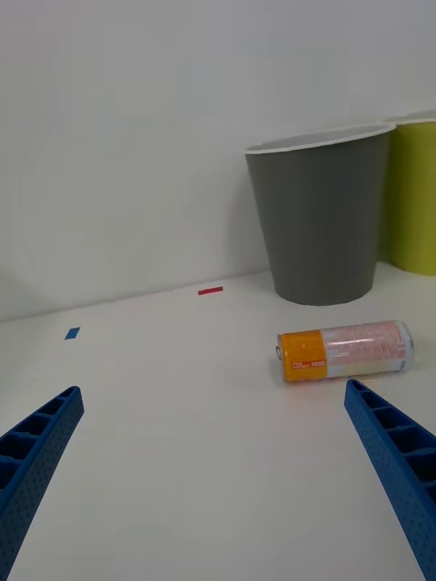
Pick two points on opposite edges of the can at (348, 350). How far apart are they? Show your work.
Actual size: about 13.5 cm
Endpoints: (278, 358), (413, 343)
Apparent size = sqrt((413 - 278)^2 + (358 - 343)^2) = 136 px
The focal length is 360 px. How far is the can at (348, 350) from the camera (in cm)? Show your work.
Distance from the camera = focal length * actual size / apparent size = 360 * 13.5 / 136 = 35.7 cm
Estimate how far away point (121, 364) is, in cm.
48.7
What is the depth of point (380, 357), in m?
0.357
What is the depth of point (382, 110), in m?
0.593
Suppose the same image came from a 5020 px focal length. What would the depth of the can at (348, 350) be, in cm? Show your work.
Distance from the camera = focal length * actual size / apparent size = 5020 * 13.5 / 136 = 498.3 cm
